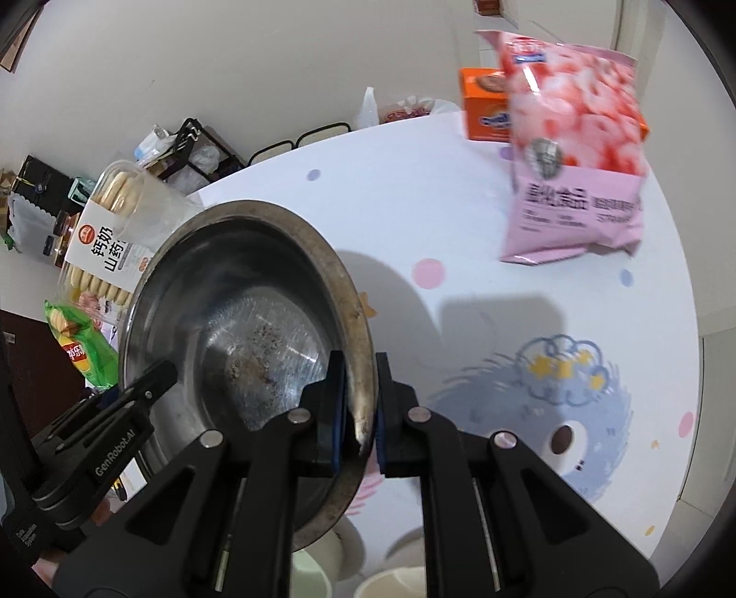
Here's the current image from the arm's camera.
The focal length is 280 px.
Report the point-to-point distance between the surface at (x=508, y=412) and the pink snack bag seen at (x=576, y=152). Tell me briefly. Answer: 0.176 m or so.
Say which is more distant from the camera: the pink snack bag seen at (x=576, y=152) or the orange carton seen at (x=483, y=105). Tell me briefly. Answer: The orange carton is further.
Determine the additional camera distance of the surface at (x=126, y=280) over the surface at (x=505, y=484). Tell me briefly. Answer: Something like 0.229 m.
which is nearer, the surface at (x=453, y=510) or the surface at (x=122, y=343)
Tell me briefly. Answer: the surface at (x=453, y=510)
The surface at (x=470, y=115) is less than 0.09 m from camera, true? Reply YES or NO. Answer: NO.
the camera and the surface at (x=508, y=412) less than 0.07 m apart? Reply YES or NO. Answer: NO.
